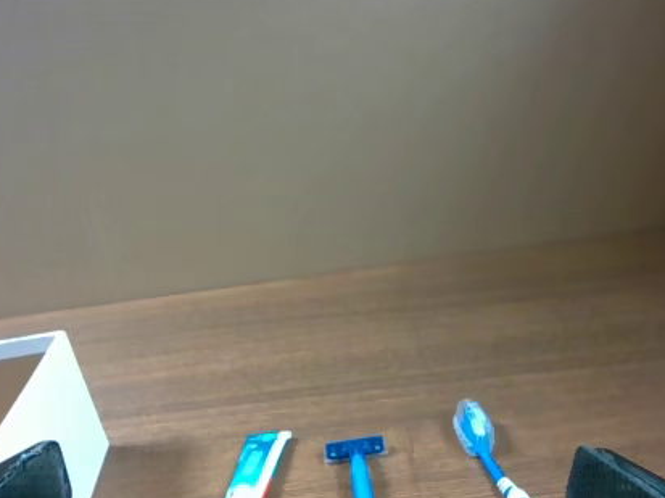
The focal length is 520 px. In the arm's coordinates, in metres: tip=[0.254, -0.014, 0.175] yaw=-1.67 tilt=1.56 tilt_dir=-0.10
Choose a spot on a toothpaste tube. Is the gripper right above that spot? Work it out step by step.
Toothpaste tube: pixel (263, 447)
Going straight down, the gripper lands: below the image
Gap right in the image ≈ -0.068 m
Gap up in the image ≈ 0.202 m
Image right, in the arm's axes = (cos(yaw), sin(yaw)) = (cos(-1.67), sin(-1.67)) = (-0.099, -0.995)
Image up, in the arm's axes = (-sin(yaw), cos(yaw)) = (0.995, -0.099)
Move = gap right · image right + gap up · image up = -0.068 · (-0.099, -0.995) + 0.202 · (0.995, -0.099) = (0.208, 0.048) m
New position = tip + move = (0.254, -0.014) + (0.208, 0.048) = (0.462, 0.034) m
Distance to move = √(0.208² + 0.048²) = 0.213 m
Lined up (within 0.02 m)? 0.213 ≥ 0.02, so no
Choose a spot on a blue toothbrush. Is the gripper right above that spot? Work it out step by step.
Blue toothbrush: pixel (474, 429)
Going straight down, the gripper lands: below the image
Gap right in the image ≈ 0.073 m
Gap up in the image ≈ 0.196 m
Image right, in the arm's axes = (cos(yaw), sin(yaw)) = (cos(-1.67), sin(-1.67)) = (-0.099, -0.995)
Image up, in the arm's axes = (-sin(yaw), cos(yaw)) = (0.995, -0.099)
Move = gap right · image right + gap up · image up = 0.073 · (-0.099, -0.995) + 0.196 · (0.995, -0.099) = (0.188, -0.092) m
New position = tip + move = (0.254, -0.014) + (0.188, -0.092) = (0.442, -0.106) m
Distance to move = √(0.188² + (-0.092)²) = 0.209 m
Lined up (within 0.02 m)? 0.209 ≥ 0.02, so no
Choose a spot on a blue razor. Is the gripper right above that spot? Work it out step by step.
Blue razor: pixel (345, 450)
Going straight down, the gripper lands: below the image
Gap right in the image ≈ -0.013 m
Gap up in the image ≈ 0.199 m
Image right, in the arm's axes = (cos(yaw), sin(yaw)) = (cos(-1.67), sin(-1.67)) = (-0.099, -0.995)
Image up, in the arm's axes = (-sin(yaw), cos(yaw)) = (0.995, -0.099)
Move = gap right · image right + gap up · image up = -0.013 · (-0.099, -0.995) + 0.199 · (0.995, -0.099) = (0.199, -0.007) m
New position = tip + move = (0.254, -0.014) + (0.199, -0.007) = (0.453, -0.021) m
Distance to move = √(0.199² + (-0.007)²) = 0.199 m
Lined up (within 0.02 m)? 0.199 ≥ 0.02, so no
